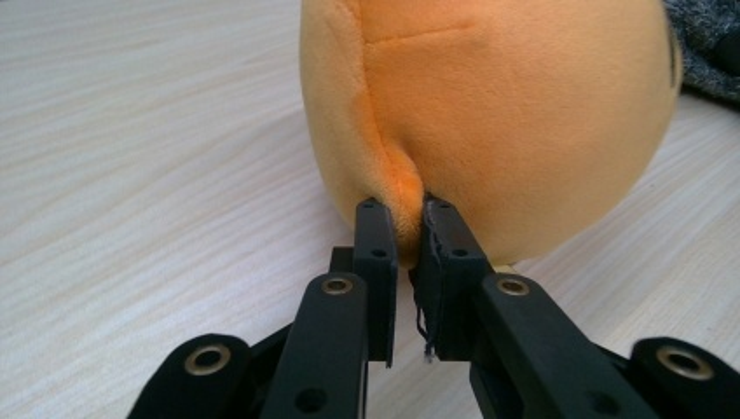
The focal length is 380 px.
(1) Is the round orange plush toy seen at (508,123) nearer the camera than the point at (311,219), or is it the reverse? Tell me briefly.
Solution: The round orange plush toy seen at (508,123) is in front.
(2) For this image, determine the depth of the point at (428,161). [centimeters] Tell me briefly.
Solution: About 9.9cm from the camera.
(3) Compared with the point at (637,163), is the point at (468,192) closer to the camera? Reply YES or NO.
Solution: YES
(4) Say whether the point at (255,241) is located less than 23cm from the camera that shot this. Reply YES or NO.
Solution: YES
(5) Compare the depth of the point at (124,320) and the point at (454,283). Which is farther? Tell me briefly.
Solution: The point at (124,320) is more distant.
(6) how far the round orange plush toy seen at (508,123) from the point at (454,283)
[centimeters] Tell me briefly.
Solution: About 6.0cm.
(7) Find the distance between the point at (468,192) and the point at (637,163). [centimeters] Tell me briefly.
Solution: Estimated: 7.1cm.
